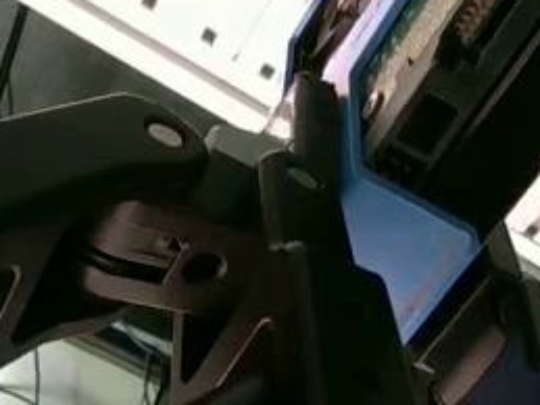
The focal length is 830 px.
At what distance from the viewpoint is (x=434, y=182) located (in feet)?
0.425

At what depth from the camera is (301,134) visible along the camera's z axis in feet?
0.440

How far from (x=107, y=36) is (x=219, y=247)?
0.420 m

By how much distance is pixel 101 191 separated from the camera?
0.098 meters

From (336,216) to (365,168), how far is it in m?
0.019

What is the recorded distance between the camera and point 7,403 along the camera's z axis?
158.4 centimetres

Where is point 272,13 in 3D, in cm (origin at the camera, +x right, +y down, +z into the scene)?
(0.2, -11.0, 48.8)

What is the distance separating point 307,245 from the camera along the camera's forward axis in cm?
10.2

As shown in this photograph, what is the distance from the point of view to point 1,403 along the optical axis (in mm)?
1587

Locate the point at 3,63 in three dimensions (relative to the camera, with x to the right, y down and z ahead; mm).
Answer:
(-408, -212, 1304)

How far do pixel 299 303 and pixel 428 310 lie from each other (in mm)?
52

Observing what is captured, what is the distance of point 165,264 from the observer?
0.108 metres

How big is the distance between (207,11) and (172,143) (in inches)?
15.65

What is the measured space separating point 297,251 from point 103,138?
0.028 m

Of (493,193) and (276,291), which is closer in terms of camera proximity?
(276,291)

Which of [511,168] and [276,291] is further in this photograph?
[511,168]

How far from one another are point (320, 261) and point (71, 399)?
1.557 m

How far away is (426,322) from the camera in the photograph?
137 millimetres

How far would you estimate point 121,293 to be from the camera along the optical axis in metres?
0.108

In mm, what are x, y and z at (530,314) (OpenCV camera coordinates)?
(38, 16, 119)
